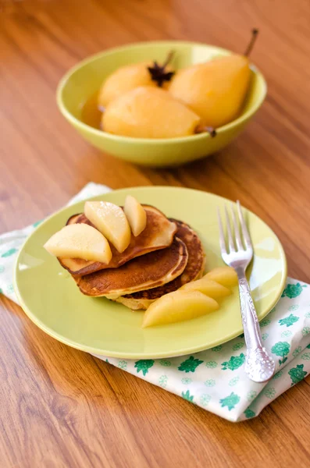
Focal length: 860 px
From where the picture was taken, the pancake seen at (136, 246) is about 24.3 inches away.
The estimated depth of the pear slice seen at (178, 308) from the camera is 23.2 inches.
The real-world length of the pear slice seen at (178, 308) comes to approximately 2.0 inches.
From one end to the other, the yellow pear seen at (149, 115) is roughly 3.3 inches.
